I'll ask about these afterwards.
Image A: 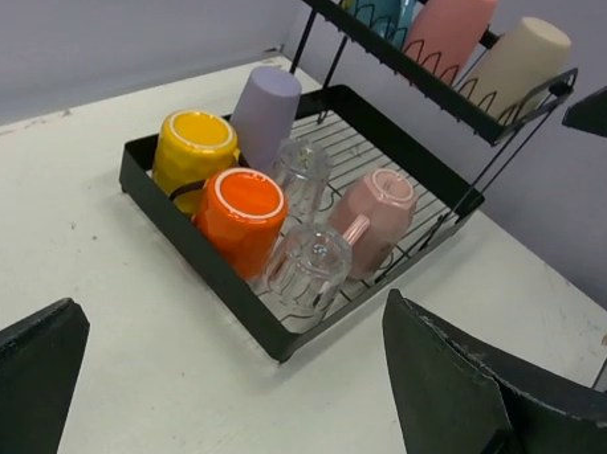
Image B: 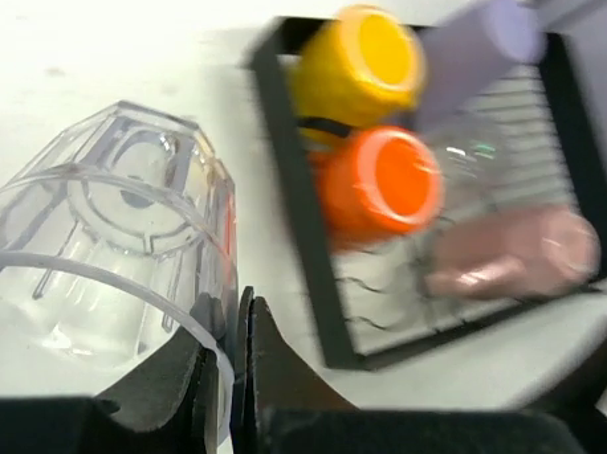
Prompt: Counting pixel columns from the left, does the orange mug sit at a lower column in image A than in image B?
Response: Yes.

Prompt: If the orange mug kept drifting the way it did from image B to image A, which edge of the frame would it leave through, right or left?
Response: Left.

